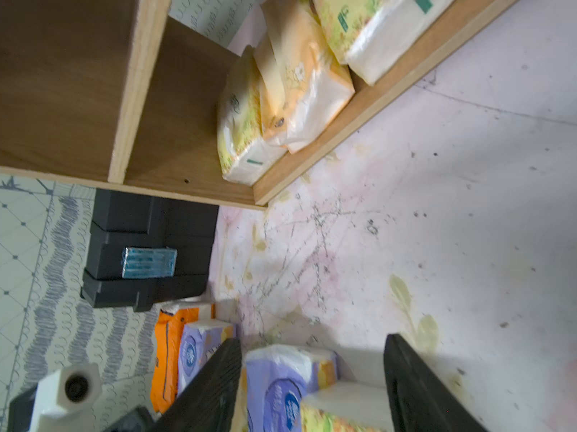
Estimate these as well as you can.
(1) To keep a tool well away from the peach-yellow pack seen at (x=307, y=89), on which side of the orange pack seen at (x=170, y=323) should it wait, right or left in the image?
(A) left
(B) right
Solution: A
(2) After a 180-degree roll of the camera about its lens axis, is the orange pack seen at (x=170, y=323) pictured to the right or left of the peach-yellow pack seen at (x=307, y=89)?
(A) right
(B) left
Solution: A
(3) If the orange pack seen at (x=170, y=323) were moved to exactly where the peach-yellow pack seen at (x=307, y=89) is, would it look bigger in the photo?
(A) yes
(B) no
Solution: A
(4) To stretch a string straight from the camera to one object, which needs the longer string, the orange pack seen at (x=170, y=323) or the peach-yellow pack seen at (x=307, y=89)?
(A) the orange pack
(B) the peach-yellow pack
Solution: A
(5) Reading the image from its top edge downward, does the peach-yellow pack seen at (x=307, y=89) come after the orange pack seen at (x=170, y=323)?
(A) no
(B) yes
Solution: A
